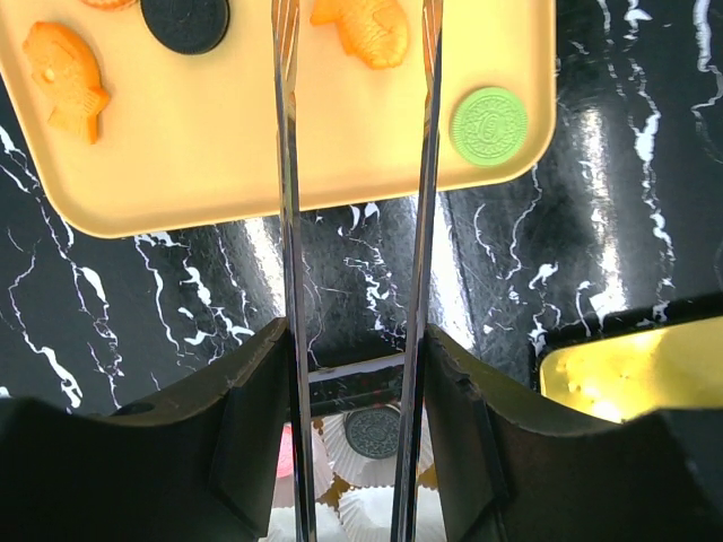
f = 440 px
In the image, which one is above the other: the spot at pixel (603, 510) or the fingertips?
The fingertips
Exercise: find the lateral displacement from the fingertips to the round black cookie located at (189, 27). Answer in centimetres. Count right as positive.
-9.4
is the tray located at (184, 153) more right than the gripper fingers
No
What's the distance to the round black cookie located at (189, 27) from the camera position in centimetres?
23.8
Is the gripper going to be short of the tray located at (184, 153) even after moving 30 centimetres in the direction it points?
No
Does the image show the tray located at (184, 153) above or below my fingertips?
Above
